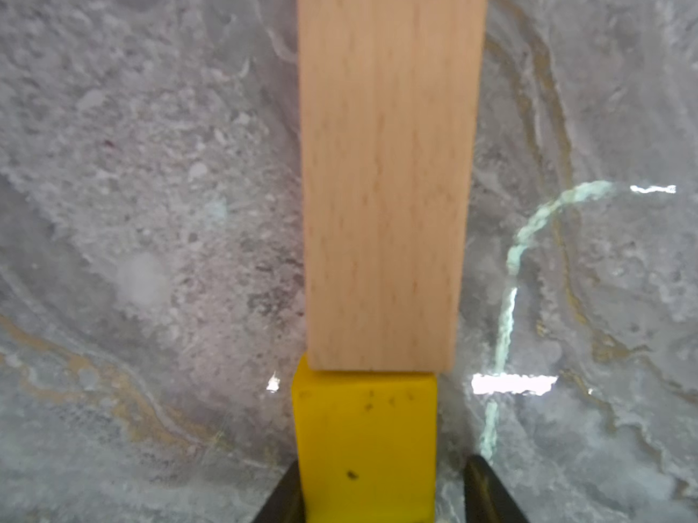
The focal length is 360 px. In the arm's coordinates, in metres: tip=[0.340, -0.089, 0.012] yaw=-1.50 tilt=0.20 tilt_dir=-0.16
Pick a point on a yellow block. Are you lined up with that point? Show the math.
Yellow block: at (363, 416)
Spot straight below the gripper: (390, 472)
Offset right in the image ~ -0.006 m
Offset up in the image ~ 0.026 m
Image right, in the arm's axes = (cos(yaw), sin(yaw)) = (cos(-1.50), sin(-1.50)) = (0.071, -0.997)
Image up, in the arm's axes = (-sin(yaw), cos(yaw)) = (0.997, 0.071)
Move = offset right * image right + offset up * image up = -0.006 * (0.071, -0.997) + 0.026 * (0.997, 0.071) = (0.025, 0.008) m
New position = tip + move = (0.340, -0.089) + (0.025, 0.008) = (0.365, -0.081) m
Distance to move = sqrt(0.025**2 + 0.008**2) = 0.026 m
Lined up (within 0.02 m)? 0.026 >= 0.02, so no
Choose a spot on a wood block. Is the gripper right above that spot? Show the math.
Wood block: at (391, 11)
Spot straight below the gripper: (390, 472)
Offset right in the image ~ 0.000 m
Offset up in the image ~ 0.095 m
Image right, in the arm's axes = (cos(yaw), sin(yaw)) = (cos(-1.50), sin(-1.50)) = (0.071, -0.997)
Image up, in the arm's axes = (-sin(yaw), cos(yaw)) = (0.997, 0.071)
Move = offset right * image right + offset up * image up = 0.000 * (0.071, -0.997) + 0.095 * (0.997, 0.071) = (0.095, 0.007) m
New position = tip + move = (0.340, -0.089) + (0.095, 0.007) = (0.435, -0.082) m
Distance to move = sqrt(0.095**2 + 0.007**2) = 0.095 m
Lined up (within 0.02 m)? 0.095 >= 0.02, so no
